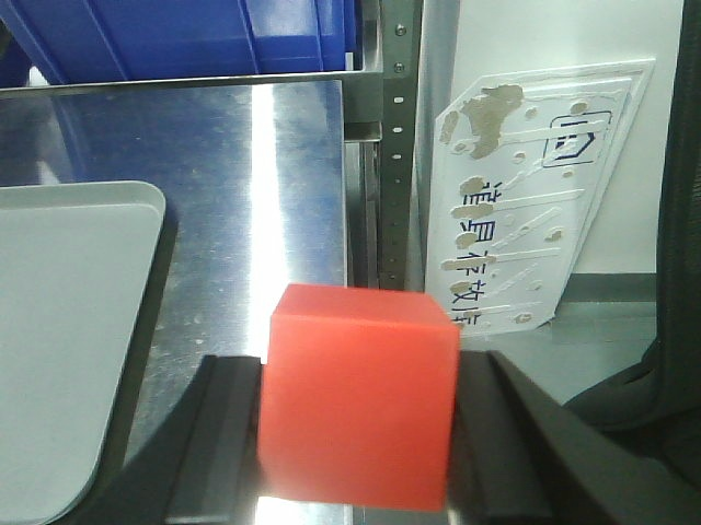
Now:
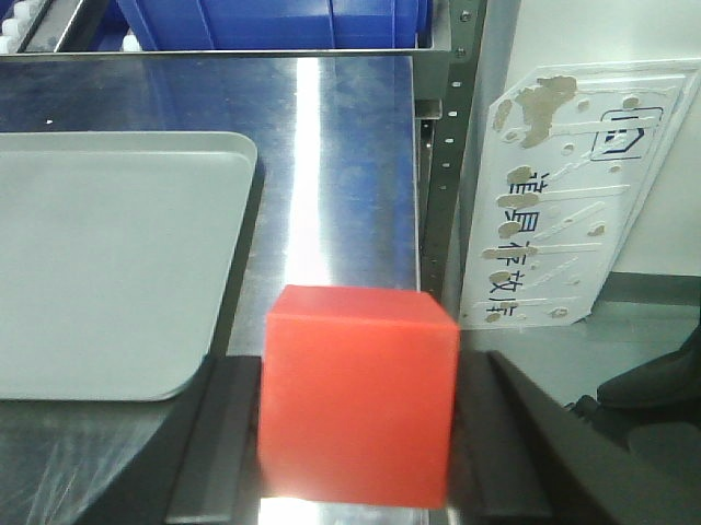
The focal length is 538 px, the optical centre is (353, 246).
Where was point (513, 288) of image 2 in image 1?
[475, 297]
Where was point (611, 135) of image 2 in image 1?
[562, 141]
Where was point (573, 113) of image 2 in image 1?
[521, 121]
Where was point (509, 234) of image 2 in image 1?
[467, 245]
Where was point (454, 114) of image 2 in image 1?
[398, 130]
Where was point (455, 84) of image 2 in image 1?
[397, 100]
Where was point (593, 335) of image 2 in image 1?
[558, 337]
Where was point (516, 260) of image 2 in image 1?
[476, 270]
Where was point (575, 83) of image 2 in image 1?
[521, 91]
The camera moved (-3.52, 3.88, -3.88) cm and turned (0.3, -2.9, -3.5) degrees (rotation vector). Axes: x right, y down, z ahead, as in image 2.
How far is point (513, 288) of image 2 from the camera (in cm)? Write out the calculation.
In image 1: (475, 297)
Lens distortion: small
Corrected for the turn = (475, 297) rotated by (-0.3, 2.9, 3.5) degrees = (501, 309)
Parallax in y = 309 − 288 = 21 px
Pixels from centre = 309 − 246 = 63 px
Depth = (focal length × move down − pixels from centre × move ahead) / parallax = (538 × 3.88 − 63 × (-3.88)) / 21 = (2087.44 − (-244.44)) / 21 = 2331.88 / 21 = 111.0 cm
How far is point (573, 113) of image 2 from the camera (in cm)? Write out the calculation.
In image 1: (521, 121)
Lens distortion: small
Corrected for the turn = (521, 121) rotated by (-0.3, 2.9, 3.5) degrees = (559, 133)
Parallax in y = 133 − 113 = 20 px
Pixels from centre = 133 − 246 = -113 px
Depth = (focal length × move down − pixels from centre × move ahead) / parallax = (538 × 3.88 − (-113) × (-3.88)) / 20 = (2087.44 − 438.44) / 20 = 1649 / 20 = 82.5 cm
